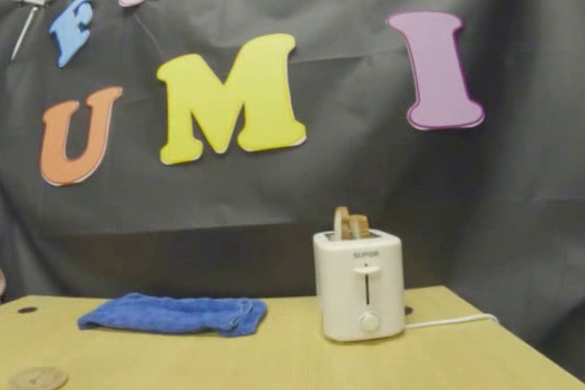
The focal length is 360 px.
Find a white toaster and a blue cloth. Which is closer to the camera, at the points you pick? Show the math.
White toaster: at (359, 262), depth ~ 49.7 cm
Blue cloth: at (155, 314), depth ~ 64.2 cm
Compare the depths: 49.7 < 64.2
Closer to the camera: white toaster
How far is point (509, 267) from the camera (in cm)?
65.2
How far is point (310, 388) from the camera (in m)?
0.384
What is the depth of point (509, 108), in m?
0.586
